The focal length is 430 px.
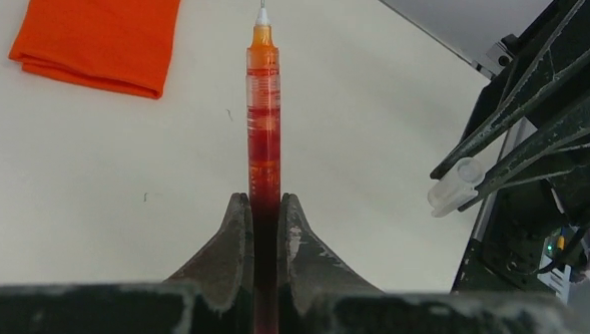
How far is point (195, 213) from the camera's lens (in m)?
0.413

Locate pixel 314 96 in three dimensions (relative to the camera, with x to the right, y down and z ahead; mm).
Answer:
(23, -88, 542)

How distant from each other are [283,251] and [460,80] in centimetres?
64.6

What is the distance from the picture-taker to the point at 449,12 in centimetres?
74.5

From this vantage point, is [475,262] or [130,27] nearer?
[130,27]

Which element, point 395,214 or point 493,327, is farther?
point 395,214

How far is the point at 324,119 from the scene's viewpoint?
0.529m

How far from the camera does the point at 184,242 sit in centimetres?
39.6

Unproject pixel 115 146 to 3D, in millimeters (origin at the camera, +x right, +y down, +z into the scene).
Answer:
(-177, -20, 416)

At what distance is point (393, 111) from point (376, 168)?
0.329ft

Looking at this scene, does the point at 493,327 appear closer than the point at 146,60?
Yes

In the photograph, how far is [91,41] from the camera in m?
0.443

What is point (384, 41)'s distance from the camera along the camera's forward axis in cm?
64.9

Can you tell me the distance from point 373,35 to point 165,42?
31.7cm

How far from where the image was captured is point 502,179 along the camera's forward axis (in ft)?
0.583

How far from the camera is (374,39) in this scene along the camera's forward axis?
2.109 feet

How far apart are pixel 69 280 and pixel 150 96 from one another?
0.659 feet

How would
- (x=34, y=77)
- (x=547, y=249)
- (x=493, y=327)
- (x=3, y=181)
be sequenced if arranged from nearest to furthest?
(x=493, y=327)
(x=3, y=181)
(x=34, y=77)
(x=547, y=249)

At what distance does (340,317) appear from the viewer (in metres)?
0.034

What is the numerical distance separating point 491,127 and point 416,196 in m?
0.354

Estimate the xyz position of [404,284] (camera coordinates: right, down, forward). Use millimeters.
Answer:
(113, 122, 462)

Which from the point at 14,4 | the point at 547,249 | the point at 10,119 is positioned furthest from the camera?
the point at 547,249

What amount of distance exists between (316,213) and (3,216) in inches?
11.35
